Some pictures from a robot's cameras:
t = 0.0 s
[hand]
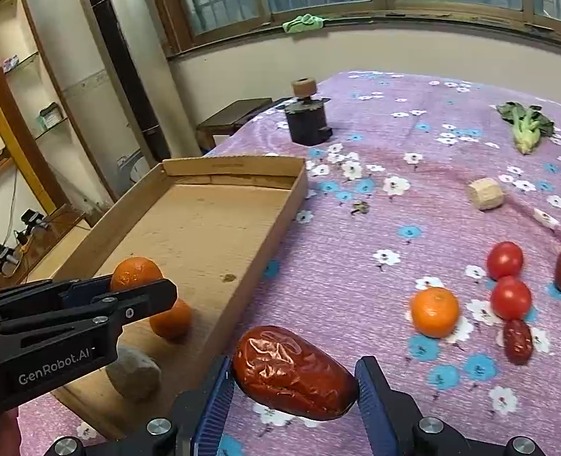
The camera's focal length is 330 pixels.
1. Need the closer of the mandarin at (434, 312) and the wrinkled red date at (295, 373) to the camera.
the wrinkled red date
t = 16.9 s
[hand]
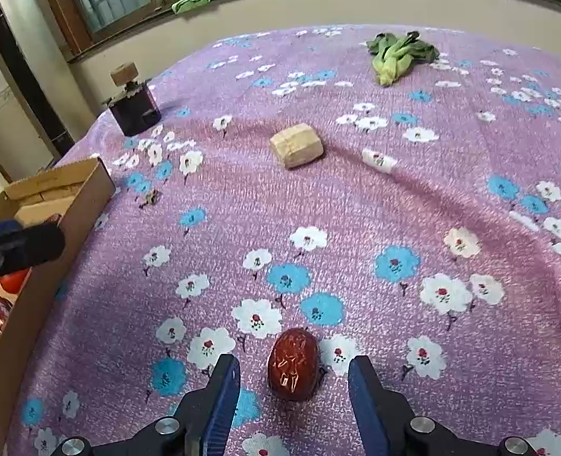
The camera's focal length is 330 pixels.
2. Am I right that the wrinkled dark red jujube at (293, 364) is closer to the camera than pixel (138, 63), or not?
yep
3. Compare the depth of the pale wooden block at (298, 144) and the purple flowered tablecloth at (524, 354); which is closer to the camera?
the purple flowered tablecloth
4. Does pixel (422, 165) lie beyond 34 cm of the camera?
nope
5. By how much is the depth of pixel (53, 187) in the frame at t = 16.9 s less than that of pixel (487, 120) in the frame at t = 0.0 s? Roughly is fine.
12 cm
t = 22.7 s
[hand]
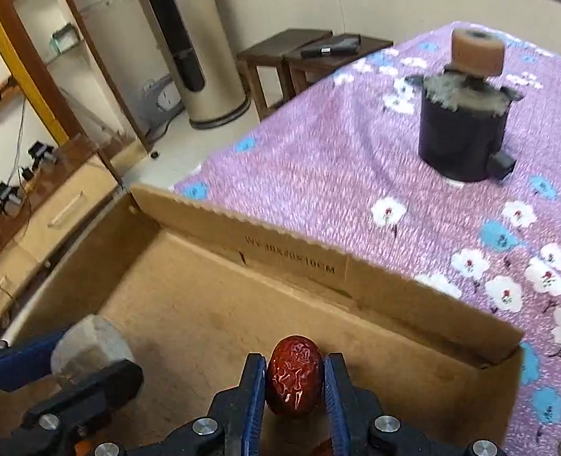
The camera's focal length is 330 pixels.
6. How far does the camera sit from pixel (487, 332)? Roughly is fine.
9 cm
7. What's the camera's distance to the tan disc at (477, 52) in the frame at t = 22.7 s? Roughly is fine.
14 cm
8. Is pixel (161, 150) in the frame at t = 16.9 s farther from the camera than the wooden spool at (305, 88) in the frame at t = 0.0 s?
nope
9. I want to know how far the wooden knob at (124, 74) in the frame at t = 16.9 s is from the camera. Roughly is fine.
34 cm
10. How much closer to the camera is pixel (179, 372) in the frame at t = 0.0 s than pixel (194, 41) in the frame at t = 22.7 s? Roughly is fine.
123 cm
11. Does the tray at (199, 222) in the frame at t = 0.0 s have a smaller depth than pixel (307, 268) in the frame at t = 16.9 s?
nope
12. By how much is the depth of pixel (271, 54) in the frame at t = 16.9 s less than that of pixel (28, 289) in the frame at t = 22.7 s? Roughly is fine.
82 cm
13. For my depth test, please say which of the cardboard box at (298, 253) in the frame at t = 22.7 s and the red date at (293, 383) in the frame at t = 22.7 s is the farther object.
the cardboard box
